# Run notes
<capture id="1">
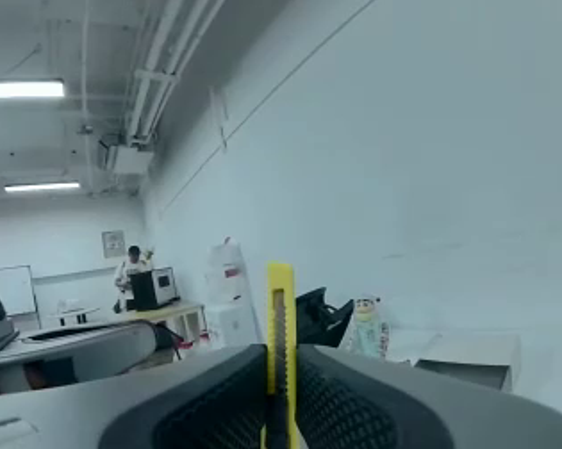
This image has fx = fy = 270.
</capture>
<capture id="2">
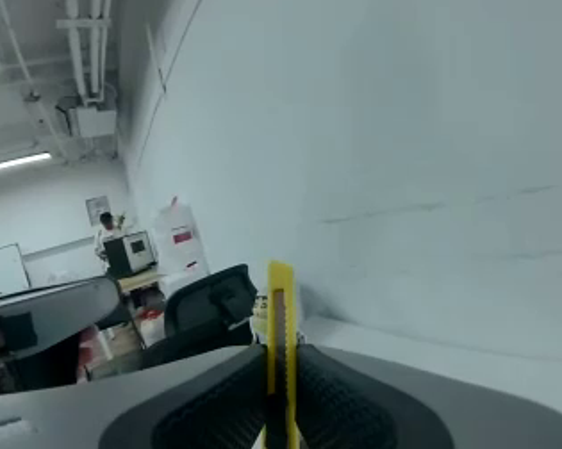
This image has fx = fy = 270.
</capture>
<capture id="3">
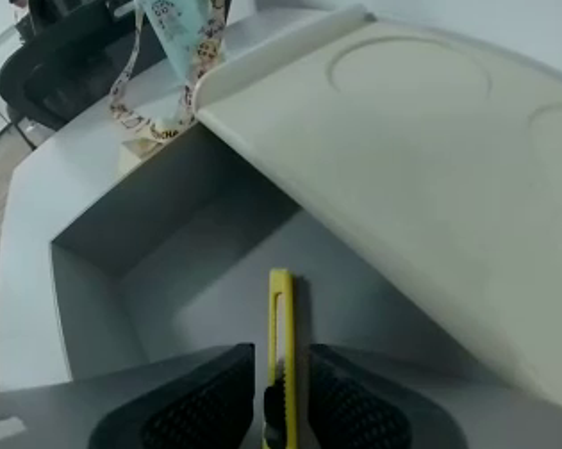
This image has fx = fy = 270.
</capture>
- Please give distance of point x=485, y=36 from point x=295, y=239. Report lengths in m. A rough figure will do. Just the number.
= 0.3
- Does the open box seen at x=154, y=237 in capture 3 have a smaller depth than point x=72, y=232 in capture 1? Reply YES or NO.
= YES
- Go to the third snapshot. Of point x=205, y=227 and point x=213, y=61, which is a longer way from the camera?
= point x=213, y=61
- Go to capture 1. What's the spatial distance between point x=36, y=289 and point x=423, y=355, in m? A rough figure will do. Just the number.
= 6.7
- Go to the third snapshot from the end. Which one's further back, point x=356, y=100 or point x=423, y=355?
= point x=356, y=100
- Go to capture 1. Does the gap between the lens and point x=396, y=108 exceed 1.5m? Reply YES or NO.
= NO
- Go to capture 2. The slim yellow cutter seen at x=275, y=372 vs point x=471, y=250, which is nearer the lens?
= slim yellow cutter seen at x=275, y=372
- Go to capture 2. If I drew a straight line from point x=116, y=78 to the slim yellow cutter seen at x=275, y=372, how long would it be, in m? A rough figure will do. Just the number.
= 4.5
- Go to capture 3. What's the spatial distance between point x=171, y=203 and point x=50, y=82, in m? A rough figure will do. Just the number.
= 0.4
